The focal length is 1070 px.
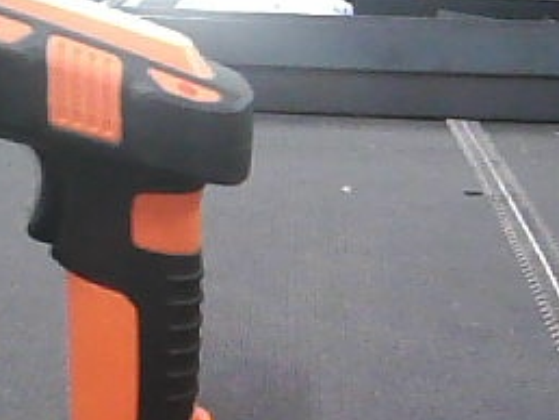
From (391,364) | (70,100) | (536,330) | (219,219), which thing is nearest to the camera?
(70,100)

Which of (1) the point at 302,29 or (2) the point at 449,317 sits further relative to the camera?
(1) the point at 302,29

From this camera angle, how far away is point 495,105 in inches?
36.33

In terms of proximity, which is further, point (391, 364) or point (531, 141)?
point (531, 141)

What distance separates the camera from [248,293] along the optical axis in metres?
0.563

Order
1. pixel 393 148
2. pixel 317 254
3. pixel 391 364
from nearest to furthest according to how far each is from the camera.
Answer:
pixel 391 364, pixel 317 254, pixel 393 148

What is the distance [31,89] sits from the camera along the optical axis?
0.979 feet

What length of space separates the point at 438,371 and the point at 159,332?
0.599ft

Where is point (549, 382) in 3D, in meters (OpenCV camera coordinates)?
(0.121, 0.078, 0.480)

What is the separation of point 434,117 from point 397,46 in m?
0.070

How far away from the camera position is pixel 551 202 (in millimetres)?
727

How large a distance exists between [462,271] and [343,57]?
1.163 feet

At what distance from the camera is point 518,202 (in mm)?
725

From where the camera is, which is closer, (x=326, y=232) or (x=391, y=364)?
(x=391, y=364)

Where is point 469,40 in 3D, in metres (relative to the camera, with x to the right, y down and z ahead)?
(0.157, -0.142, 0.907)

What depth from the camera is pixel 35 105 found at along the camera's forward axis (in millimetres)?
300

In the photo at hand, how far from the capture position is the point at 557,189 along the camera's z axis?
2.468ft

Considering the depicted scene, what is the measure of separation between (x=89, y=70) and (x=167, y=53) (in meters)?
0.027

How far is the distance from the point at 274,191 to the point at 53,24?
1.391ft

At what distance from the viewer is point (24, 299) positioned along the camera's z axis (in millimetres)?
542

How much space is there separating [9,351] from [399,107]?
51.5 cm

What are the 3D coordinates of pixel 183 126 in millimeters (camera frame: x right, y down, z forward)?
(-28, -24, 308)

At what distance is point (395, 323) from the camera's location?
53.5cm
